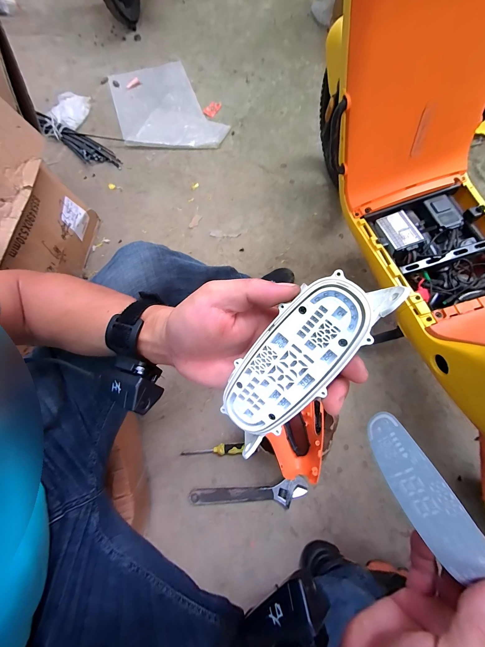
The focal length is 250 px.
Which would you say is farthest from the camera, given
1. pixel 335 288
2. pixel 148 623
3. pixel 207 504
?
pixel 207 504

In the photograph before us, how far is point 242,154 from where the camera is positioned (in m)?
1.06

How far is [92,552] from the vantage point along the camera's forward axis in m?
0.33

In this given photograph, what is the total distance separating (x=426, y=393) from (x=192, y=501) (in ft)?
2.34

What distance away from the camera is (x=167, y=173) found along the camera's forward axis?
0.99 m

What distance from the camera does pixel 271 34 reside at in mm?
1360

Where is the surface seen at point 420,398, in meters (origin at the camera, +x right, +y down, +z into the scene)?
(0.506, 0.213, 0.700)

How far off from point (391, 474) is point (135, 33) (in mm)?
2058

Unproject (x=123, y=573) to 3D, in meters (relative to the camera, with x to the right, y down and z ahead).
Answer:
(-0.157, 0.330, 0.326)

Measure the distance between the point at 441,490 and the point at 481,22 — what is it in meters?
0.71

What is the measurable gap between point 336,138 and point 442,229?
1.087 ft

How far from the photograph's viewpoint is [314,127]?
3.476ft

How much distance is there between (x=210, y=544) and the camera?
0.61 m

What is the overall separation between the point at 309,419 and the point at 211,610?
370 mm

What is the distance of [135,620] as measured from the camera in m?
0.28

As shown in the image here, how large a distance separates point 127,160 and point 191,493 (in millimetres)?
1227

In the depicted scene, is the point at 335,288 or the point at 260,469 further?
the point at 260,469

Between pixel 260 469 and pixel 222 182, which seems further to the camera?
pixel 222 182

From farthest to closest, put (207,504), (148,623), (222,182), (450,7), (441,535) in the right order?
1. (222,182)
2. (207,504)
3. (450,7)
4. (148,623)
5. (441,535)

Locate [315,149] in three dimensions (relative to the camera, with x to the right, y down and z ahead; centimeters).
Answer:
(30.3, -72.2, 102.5)

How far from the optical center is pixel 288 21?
136.2cm

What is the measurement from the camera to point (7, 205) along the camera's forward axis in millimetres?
531
